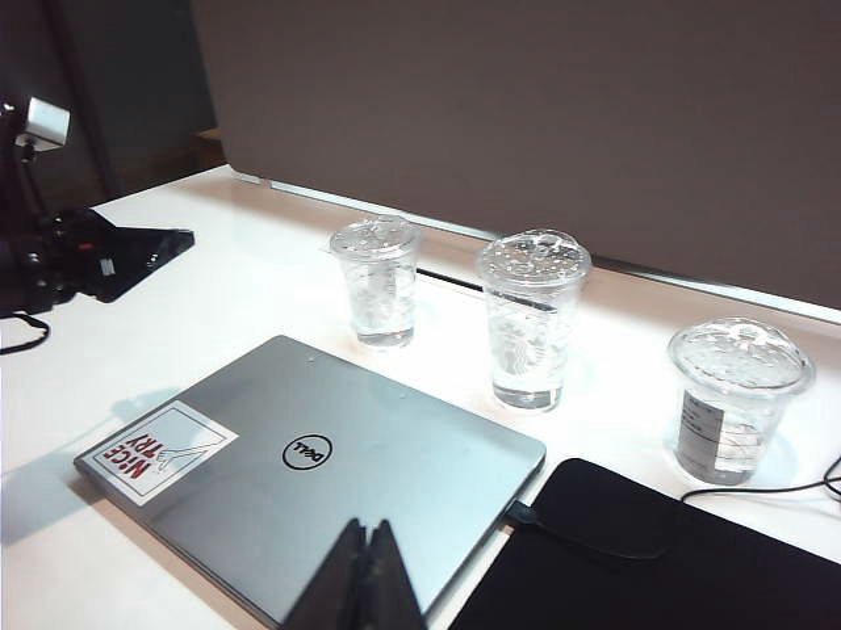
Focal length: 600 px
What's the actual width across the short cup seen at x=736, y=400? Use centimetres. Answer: 8.7 cm.
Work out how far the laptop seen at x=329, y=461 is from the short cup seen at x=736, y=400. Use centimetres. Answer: 30.4 cm.
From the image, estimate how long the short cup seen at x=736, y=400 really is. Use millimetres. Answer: 123 mm.
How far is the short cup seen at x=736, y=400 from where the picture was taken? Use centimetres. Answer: 41.1 cm.
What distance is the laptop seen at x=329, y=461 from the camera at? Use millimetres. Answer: 480 mm.
